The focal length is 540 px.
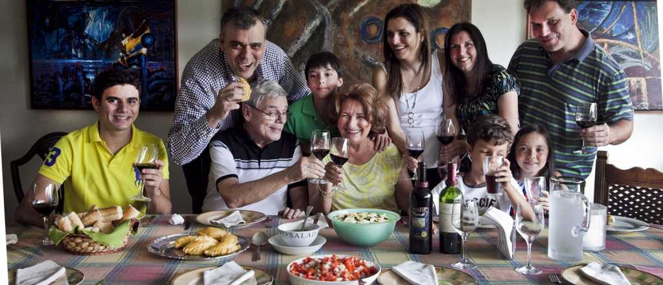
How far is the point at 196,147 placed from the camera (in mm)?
2736

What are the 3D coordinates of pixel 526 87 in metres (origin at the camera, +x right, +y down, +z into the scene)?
(1.09, -0.31, 3.01)

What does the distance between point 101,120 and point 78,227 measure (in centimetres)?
105

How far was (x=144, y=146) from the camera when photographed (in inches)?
84.9

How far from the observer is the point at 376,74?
287cm

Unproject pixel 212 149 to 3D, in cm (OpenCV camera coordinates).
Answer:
(-57, 3, 257)

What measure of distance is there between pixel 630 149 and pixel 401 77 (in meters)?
2.36

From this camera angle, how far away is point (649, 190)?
2.59m

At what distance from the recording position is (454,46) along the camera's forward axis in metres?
2.66

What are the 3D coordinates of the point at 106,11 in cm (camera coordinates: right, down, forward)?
(-166, -97, 395)

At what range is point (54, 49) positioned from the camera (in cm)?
403

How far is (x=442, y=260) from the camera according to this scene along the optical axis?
5.23ft

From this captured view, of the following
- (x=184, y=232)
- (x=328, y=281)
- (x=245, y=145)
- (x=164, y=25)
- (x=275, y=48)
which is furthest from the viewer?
(x=164, y=25)

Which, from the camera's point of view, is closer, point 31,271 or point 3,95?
point 31,271

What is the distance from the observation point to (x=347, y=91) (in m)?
2.54

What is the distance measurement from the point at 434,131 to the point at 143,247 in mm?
1618

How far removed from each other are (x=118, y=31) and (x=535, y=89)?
9.57ft

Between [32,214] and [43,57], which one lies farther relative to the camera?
[43,57]

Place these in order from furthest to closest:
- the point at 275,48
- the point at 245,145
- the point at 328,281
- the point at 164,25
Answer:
the point at 164,25, the point at 275,48, the point at 245,145, the point at 328,281

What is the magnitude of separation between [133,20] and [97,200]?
6.20ft

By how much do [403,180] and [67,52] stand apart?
2.90 metres

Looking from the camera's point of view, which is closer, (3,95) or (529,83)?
(529,83)

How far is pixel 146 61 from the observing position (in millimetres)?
3955
